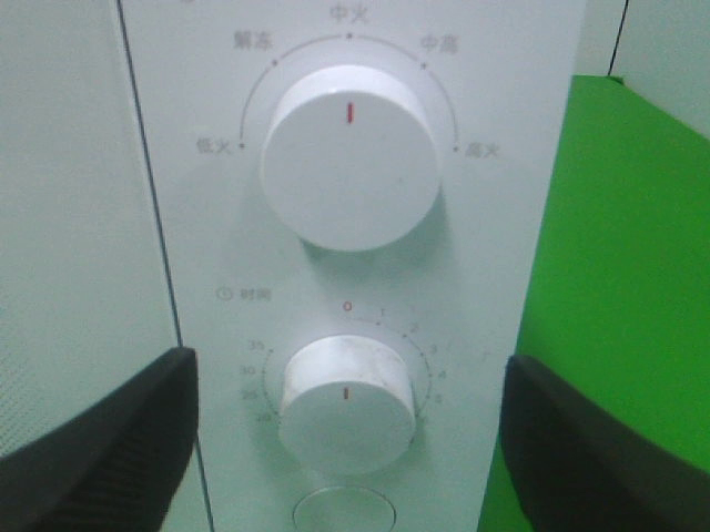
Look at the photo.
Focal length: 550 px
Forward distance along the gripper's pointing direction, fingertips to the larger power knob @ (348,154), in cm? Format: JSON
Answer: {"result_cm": 0.6}
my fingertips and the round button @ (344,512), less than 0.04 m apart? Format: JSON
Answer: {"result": false}
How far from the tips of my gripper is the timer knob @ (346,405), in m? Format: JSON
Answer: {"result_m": 0.024}
